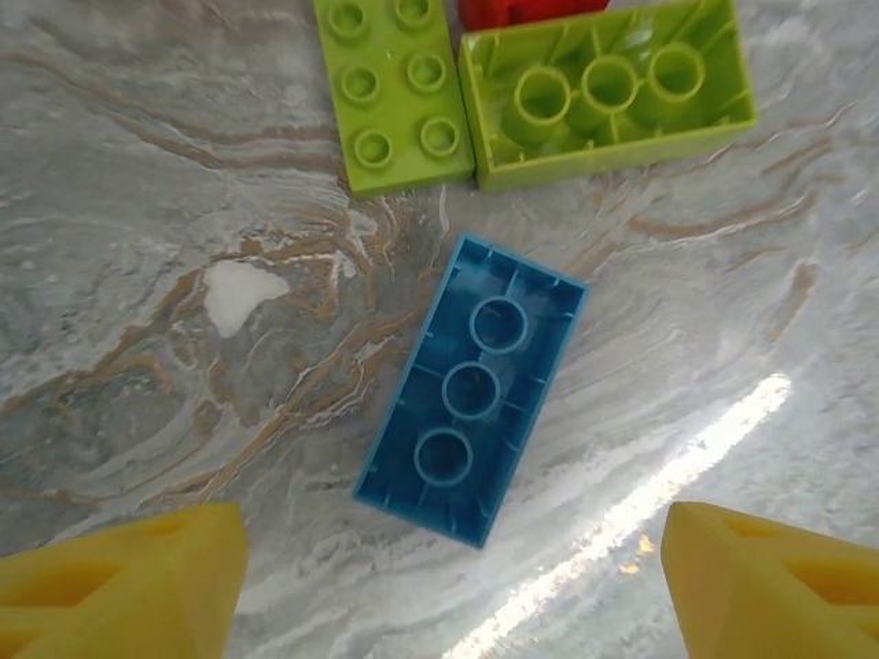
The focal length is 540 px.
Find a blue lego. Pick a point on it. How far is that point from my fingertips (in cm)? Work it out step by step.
Where the fingertips would meet: pixel (453, 533), depth ≈ 9.3 cm
Blue lego: pixel (471, 405), depth ≈ 12.3 cm
Forward = object depth - fingertip depth = 12.3 - 9.3 = 3.0 cm
Right of the fingertips ≈ 0.5 cm
Down from the fingertips ≈ -1.8 cm
Straight-line distance = √(forward² + right² + down²) = √(3.0² + 0.5² + (-1.8)²) = 3.5 cm
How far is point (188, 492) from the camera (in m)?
0.139
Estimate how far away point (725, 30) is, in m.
0.123
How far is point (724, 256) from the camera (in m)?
0.146
